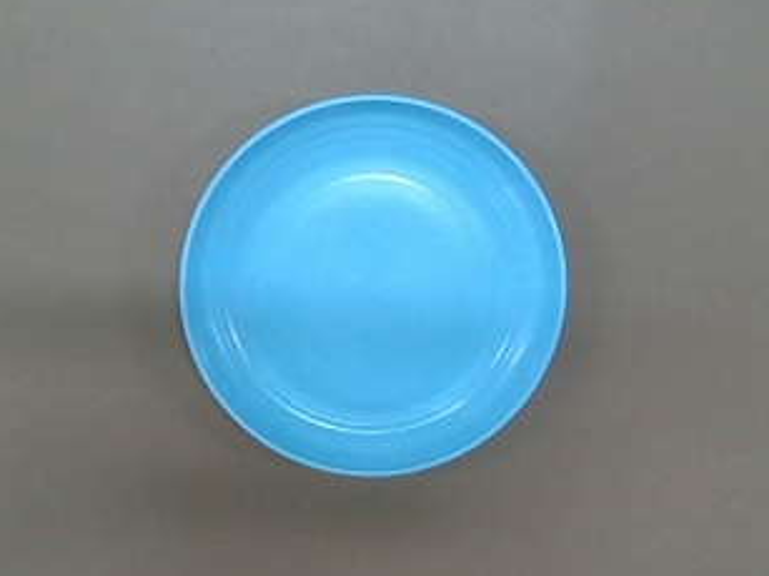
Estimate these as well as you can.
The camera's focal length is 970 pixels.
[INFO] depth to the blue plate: 52 centimetres.
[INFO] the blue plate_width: 20 centimetres.
